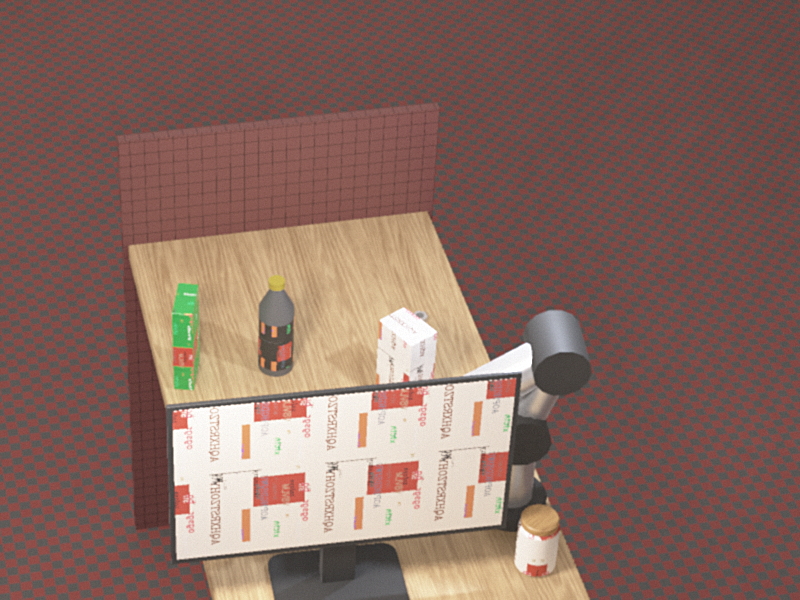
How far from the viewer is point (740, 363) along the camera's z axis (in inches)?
210.95

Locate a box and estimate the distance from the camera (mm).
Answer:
[405, 348], 3916 mm

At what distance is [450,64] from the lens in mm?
6315

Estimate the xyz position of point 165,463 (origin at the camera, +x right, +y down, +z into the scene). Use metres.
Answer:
(-0.504, 0.351, 4.728)

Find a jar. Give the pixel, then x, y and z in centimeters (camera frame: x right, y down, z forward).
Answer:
(537, 540), at (22.7, 39.7, 363.0)

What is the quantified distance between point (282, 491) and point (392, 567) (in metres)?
0.303

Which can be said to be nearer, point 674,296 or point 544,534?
point 544,534

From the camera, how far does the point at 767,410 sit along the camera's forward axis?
17.160ft

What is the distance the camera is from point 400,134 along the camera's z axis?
4.320 meters

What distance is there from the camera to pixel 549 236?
18.746 ft

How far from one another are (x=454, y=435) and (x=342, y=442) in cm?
18.0

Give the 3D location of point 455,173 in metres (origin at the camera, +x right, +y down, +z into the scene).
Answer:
(0.149, -0.340, 5.908)

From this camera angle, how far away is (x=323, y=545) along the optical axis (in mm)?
3575

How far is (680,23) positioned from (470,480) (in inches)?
129.03

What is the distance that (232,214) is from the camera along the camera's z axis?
171.03 inches

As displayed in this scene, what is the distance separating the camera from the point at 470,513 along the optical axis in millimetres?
3593

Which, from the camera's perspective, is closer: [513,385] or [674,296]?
[513,385]

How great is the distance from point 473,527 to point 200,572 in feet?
4.180
